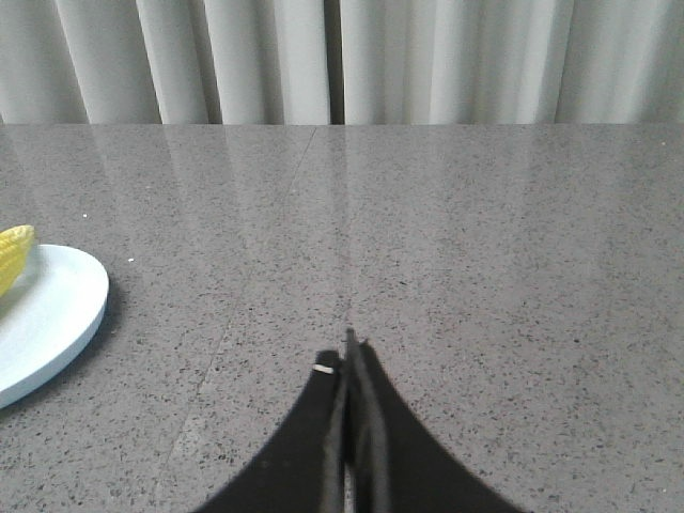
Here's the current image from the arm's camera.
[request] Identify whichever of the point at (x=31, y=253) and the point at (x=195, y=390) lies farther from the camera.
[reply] the point at (x=31, y=253)
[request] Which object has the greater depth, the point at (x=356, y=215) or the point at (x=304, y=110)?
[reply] the point at (x=304, y=110)
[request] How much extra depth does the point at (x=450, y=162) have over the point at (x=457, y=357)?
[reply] 0.256m
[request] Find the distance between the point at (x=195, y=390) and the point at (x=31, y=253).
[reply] 0.211m
